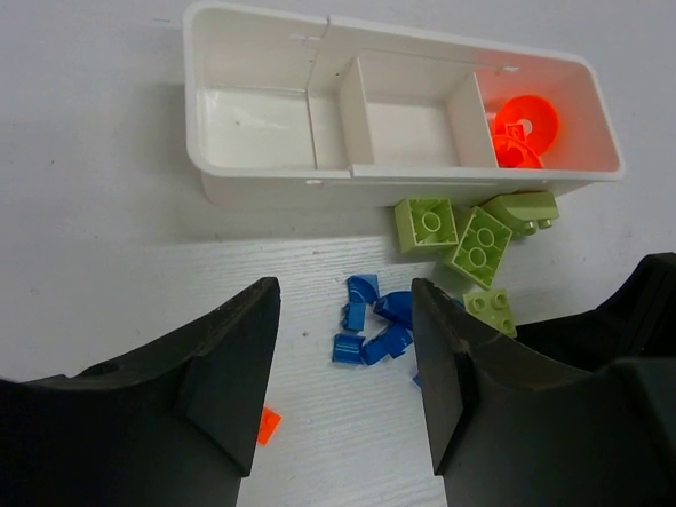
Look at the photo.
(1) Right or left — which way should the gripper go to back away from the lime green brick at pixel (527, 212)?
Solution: left
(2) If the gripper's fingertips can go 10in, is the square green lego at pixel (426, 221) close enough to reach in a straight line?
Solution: yes
